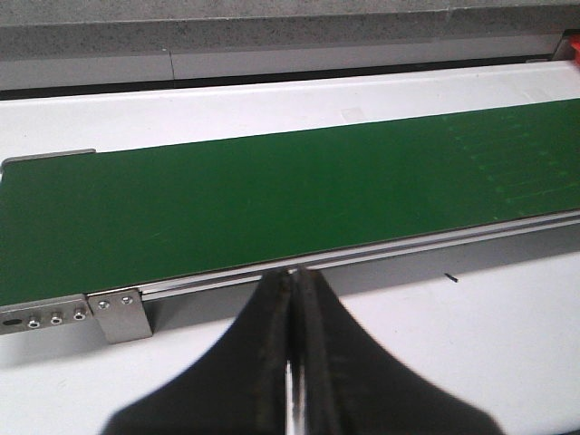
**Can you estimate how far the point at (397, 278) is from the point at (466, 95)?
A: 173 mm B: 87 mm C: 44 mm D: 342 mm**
D

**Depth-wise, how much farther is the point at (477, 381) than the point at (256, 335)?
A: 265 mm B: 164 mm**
A

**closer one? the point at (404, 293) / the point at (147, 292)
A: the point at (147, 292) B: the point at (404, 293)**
A

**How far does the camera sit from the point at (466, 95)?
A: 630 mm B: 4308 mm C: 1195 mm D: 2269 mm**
A

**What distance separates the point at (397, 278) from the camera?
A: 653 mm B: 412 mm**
B

